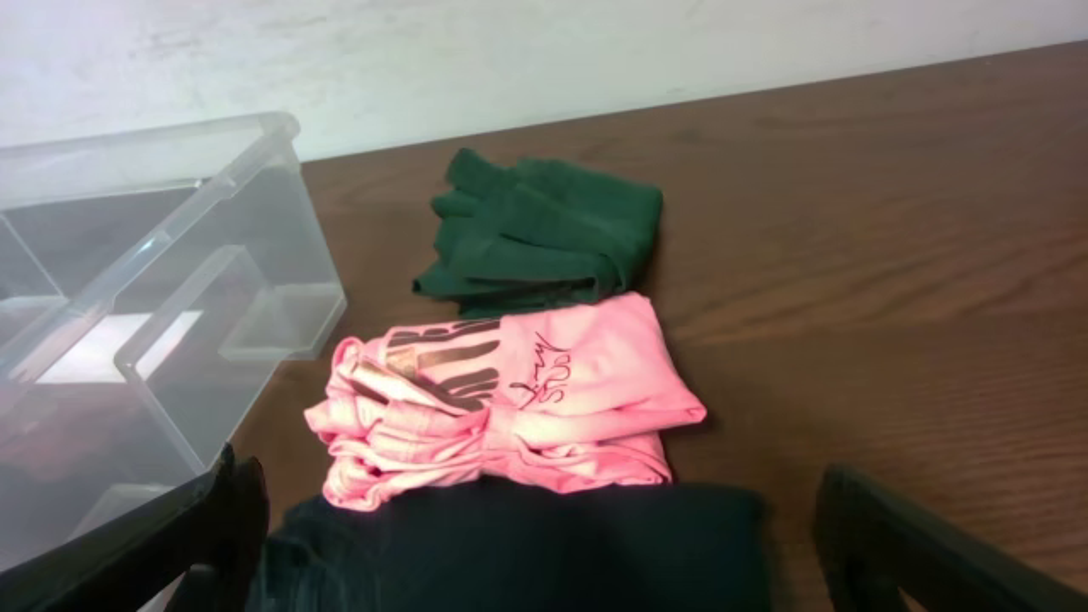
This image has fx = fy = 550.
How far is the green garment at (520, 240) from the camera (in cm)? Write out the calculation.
Physical span ≈ 13.1 cm
Edges: (442, 222), (642, 269)
Span in pixels = √((642 − 442)² + (269 − 222)²) = 205 px
Depth = focal length × physical span ÷ span in pixels = 550 × 13.1 ÷ 205 = 35.1 cm
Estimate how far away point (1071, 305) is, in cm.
27.8
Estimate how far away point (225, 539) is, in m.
0.083
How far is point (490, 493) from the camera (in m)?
0.243
